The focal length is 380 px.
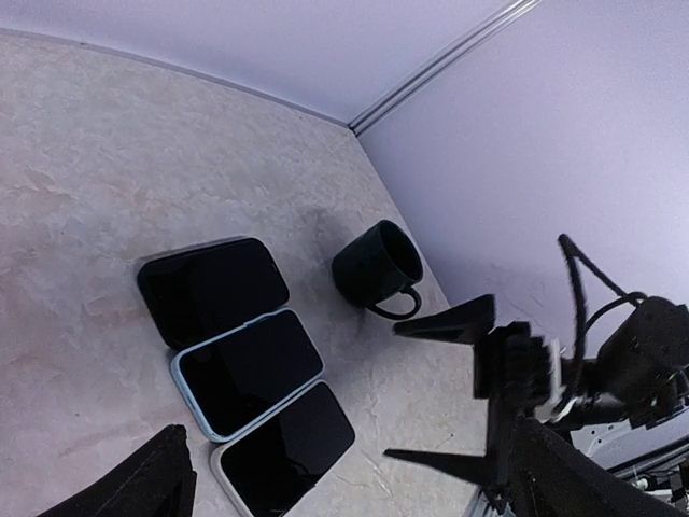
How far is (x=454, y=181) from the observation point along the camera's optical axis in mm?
791

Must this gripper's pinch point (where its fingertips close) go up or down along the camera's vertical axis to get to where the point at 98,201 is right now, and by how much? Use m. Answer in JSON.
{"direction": "up", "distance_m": 0.099}

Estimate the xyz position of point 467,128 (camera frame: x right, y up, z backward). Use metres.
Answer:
(0.264, 0.283, -0.763)

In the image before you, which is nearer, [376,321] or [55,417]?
[55,417]

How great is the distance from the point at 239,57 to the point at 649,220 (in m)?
0.797

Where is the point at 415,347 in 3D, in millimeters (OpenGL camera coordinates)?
(103, -130, -549)

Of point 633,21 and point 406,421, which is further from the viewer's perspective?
point 633,21

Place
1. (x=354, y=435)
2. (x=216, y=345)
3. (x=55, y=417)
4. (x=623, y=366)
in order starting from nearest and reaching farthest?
1. (x=55, y=417)
2. (x=623, y=366)
3. (x=216, y=345)
4. (x=354, y=435)

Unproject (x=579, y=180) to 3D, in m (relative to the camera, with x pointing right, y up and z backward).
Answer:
(0.465, 0.157, -0.648)

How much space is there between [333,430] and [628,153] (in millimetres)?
722

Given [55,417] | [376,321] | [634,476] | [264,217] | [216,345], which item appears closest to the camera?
[55,417]

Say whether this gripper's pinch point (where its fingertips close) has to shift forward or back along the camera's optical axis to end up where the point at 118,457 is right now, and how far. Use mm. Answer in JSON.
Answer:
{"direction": "forward", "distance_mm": 97}

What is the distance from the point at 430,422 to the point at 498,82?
681 millimetres

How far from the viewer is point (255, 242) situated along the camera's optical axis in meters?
0.387

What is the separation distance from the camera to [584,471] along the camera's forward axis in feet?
0.200

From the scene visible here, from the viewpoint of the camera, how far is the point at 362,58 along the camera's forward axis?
663 mm

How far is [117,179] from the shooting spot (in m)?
0.296

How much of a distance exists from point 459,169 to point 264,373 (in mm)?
638

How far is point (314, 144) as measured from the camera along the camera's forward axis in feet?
2.100

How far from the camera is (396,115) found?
2.787 feet

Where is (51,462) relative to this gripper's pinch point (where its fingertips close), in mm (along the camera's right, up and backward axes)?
(-176, -70, -60)

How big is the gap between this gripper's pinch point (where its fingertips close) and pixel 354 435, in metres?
0.282

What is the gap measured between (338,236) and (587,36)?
2.229 feet

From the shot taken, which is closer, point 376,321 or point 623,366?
point 623,366

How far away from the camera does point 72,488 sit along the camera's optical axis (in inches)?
6.14

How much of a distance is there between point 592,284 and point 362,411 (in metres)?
0.555

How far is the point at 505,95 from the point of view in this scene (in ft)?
2.327
